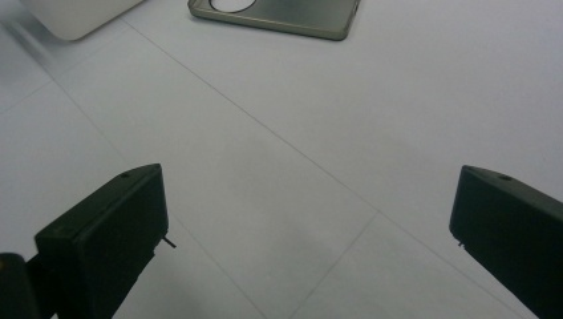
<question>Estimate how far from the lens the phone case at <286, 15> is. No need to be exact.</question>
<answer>28 cm</answer>
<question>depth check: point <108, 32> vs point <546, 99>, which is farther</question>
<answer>Point <108, 32></answer>
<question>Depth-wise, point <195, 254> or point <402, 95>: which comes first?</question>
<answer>Point <195, 254></answer>
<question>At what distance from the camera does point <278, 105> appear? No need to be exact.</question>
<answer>23 cm</answer>
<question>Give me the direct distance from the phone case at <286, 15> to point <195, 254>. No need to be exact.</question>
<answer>23 cm</answer>
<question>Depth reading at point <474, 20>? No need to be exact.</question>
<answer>26 cm</answer>
